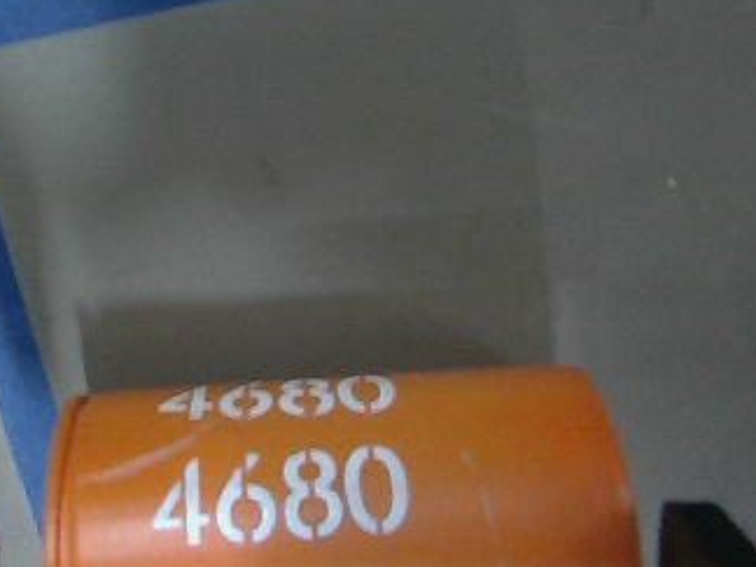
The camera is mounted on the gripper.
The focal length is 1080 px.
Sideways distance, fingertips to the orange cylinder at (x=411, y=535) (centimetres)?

Right: 1.1 centimetres

